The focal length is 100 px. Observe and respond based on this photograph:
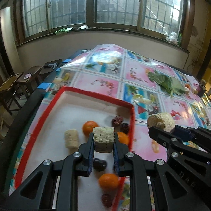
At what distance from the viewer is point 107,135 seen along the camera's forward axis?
4.17 inches

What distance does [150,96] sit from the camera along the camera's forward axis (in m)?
0.31

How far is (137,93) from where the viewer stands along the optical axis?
0.31m

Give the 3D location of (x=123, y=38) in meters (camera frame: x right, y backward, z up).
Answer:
(0.215, -0.961, 0.782)

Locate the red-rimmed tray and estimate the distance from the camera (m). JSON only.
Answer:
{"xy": [88, 94], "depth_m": 0.252}

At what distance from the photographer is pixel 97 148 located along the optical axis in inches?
4.10

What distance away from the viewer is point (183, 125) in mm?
238

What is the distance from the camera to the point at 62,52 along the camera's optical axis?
1138mm

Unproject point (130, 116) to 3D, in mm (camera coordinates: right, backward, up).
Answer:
(61, -237, -28)

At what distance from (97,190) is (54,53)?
151.3 centimetres

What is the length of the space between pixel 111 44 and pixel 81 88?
0.34 metres

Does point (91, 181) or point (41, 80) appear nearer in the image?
point (91, 181)

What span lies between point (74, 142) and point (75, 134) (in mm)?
15

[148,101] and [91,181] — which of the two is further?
[148,101]

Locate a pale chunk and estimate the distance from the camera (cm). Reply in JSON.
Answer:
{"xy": [104, 138], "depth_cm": 10.4}

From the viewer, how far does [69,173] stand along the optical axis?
0.05 metres

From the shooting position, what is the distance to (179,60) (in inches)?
38.77

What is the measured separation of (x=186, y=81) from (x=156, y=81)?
0.27 metres

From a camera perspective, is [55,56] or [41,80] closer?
[55,56]
